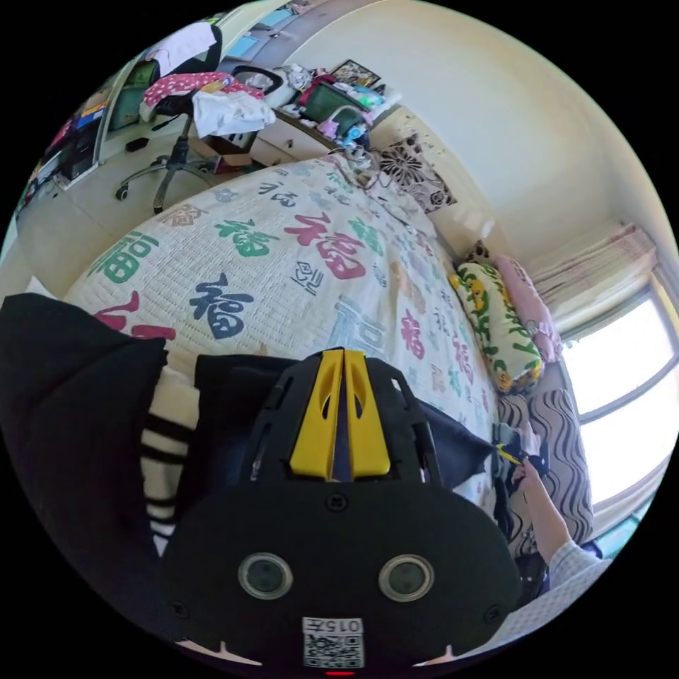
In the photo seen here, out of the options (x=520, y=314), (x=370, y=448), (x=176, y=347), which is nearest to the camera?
(x=370, y=448)

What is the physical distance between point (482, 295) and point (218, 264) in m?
1.24

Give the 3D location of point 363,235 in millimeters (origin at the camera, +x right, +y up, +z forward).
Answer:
(56, 309, 504)

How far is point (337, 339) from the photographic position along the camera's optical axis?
0.30 meters

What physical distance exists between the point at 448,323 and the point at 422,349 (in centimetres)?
30.8

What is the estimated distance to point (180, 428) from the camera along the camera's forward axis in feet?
0.34

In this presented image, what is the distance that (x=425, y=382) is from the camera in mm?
420

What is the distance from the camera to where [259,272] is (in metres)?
0.25

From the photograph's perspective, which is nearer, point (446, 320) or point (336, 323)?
point (336, 323)

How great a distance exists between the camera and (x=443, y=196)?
101.7 cm

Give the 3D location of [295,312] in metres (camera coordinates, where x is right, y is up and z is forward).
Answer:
(-0.066, 0.046, 0.265)

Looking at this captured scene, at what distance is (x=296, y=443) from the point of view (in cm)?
6.8

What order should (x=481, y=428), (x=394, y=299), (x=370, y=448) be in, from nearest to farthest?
(x=370, y=448) → (x=394, y=299) → (x=481, y=428)

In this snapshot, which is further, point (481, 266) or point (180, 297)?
point (481, 266)

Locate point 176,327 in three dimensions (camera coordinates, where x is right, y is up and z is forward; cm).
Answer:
(-17.5, 2.0, 16.4)

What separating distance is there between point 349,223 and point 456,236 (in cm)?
132.7

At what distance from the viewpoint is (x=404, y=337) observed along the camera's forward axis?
1.391 feet

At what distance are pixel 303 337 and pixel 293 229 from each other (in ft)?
0.75

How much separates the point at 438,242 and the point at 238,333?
1.50m

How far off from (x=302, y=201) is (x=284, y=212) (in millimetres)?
93

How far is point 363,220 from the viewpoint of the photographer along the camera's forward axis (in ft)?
1.85

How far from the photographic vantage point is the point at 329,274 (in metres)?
0.34
